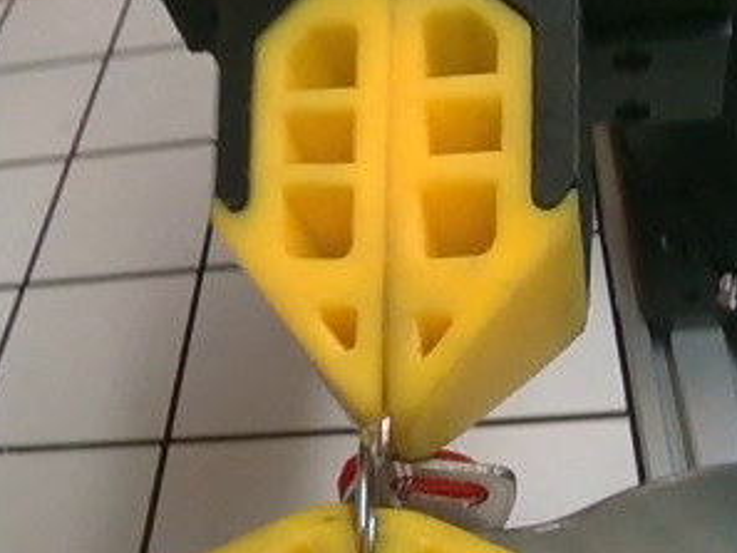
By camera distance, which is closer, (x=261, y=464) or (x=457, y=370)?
(x=457, y=370)

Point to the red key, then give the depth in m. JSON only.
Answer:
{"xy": [433, 484], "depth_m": 0.137}

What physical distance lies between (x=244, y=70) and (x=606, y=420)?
300 millimetres

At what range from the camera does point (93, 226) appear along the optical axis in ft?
1.765

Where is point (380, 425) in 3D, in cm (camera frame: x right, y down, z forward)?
(0.2, 1.9, 12.7)

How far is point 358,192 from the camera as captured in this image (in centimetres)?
13.2

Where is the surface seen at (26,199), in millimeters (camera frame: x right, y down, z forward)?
(-199, -45, 564)

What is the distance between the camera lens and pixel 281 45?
13.8 cm

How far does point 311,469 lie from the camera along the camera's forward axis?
41.5 centimetres

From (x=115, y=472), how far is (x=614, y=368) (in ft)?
0.719

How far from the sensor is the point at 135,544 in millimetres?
408

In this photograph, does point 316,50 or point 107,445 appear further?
point 107,445

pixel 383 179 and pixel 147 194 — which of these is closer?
pixel 383 179

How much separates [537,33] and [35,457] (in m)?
0.376

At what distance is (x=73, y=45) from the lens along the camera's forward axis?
2.163 ft

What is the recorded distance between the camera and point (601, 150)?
19.42 inches

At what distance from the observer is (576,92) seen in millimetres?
128

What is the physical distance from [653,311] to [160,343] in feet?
0.750
